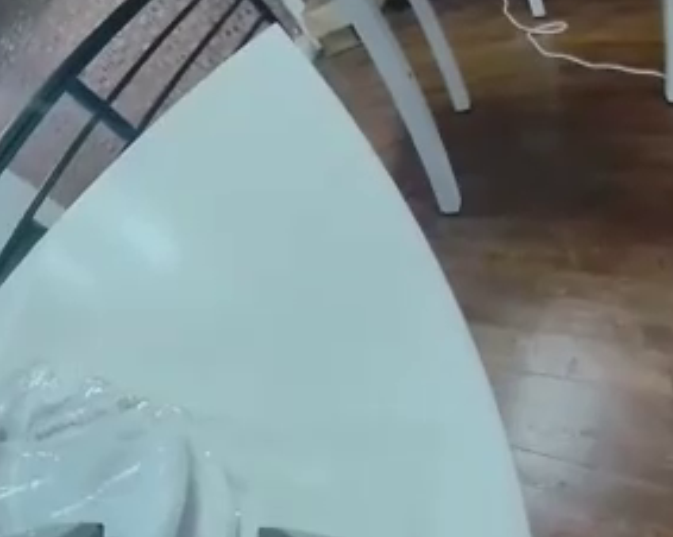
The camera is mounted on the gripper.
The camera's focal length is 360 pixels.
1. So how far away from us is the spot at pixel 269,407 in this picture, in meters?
Approx. 0.124 metres.
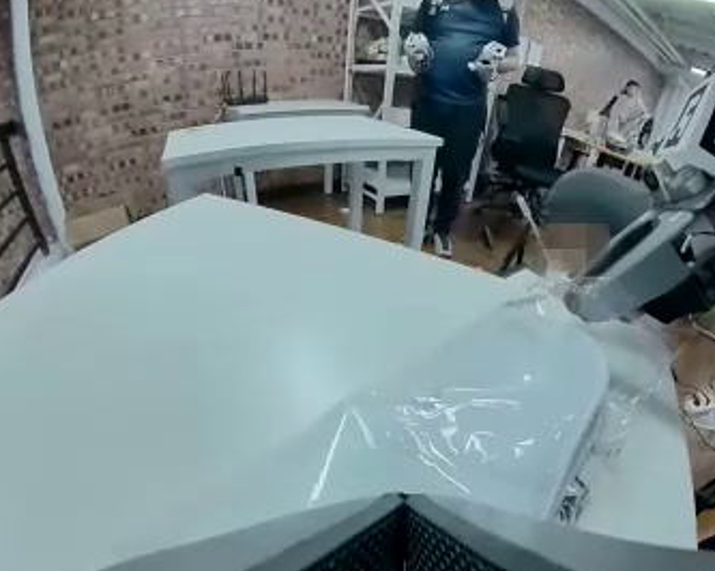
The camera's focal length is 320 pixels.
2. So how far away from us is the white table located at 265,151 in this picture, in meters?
Approx. 0.803 metres.
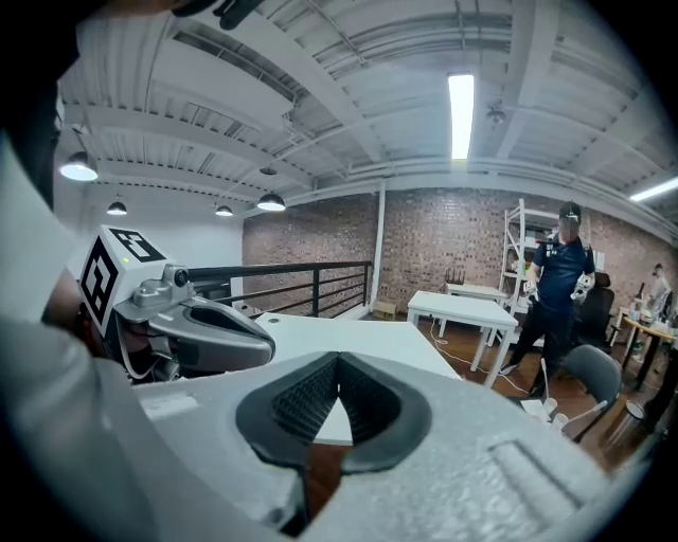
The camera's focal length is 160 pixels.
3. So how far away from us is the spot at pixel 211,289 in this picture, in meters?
Approx. 4.441 metres.
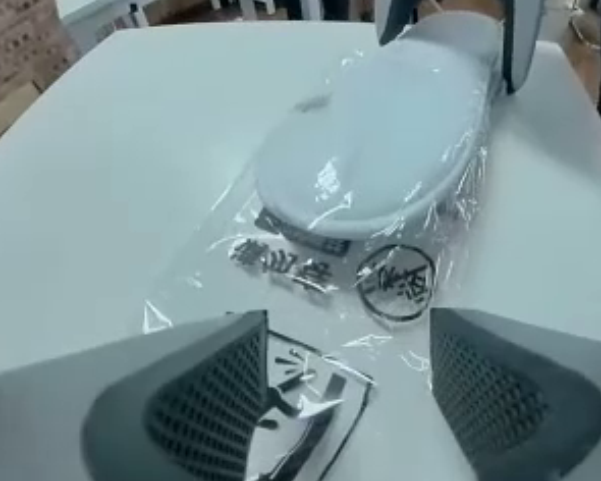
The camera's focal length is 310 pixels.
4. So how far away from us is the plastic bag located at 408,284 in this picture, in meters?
Approx. 0.148 metres.
